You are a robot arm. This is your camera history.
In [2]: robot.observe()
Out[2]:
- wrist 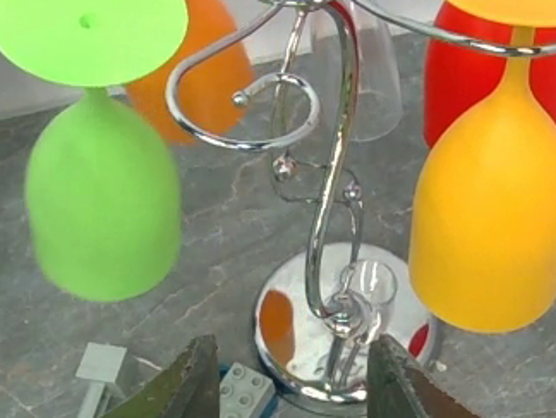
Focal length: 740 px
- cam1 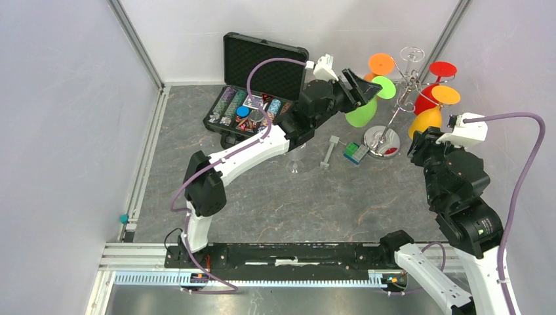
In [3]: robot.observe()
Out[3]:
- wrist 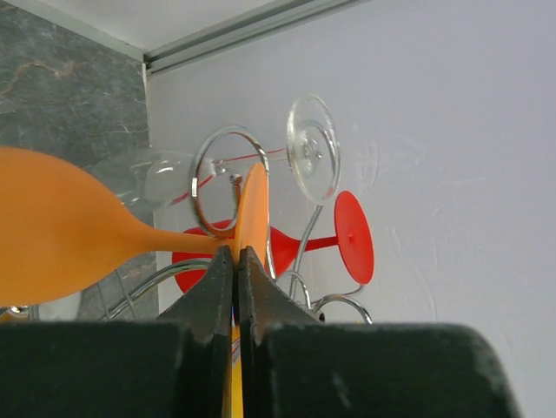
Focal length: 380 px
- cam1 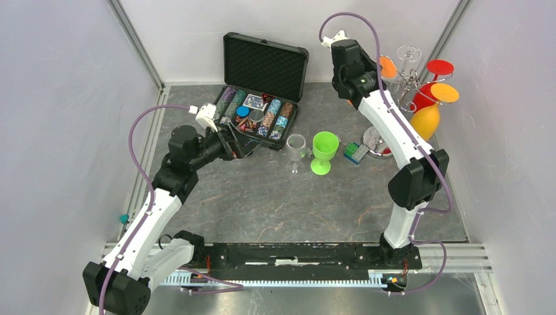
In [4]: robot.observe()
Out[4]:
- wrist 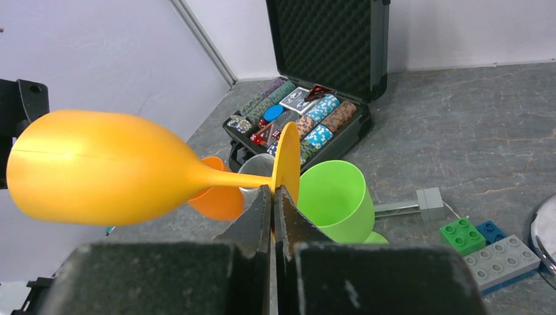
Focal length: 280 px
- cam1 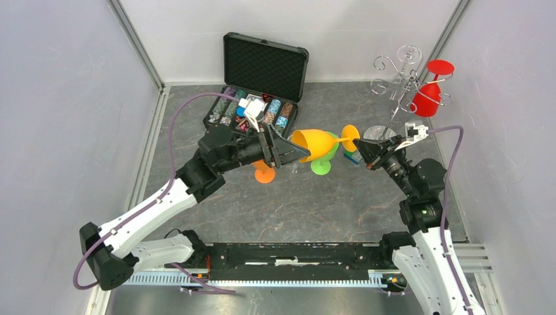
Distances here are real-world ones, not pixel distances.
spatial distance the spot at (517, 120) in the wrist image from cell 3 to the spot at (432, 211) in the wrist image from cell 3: 12.3 centimeters
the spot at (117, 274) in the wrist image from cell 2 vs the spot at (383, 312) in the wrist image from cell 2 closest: the spot at (117, 274) in the wrist image from cell 2
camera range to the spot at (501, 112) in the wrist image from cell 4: 45.2 centimeters
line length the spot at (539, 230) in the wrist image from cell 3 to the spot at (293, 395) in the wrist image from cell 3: 45.5 centimeters
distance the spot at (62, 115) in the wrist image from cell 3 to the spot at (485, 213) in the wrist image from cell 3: 50.1 centimeters
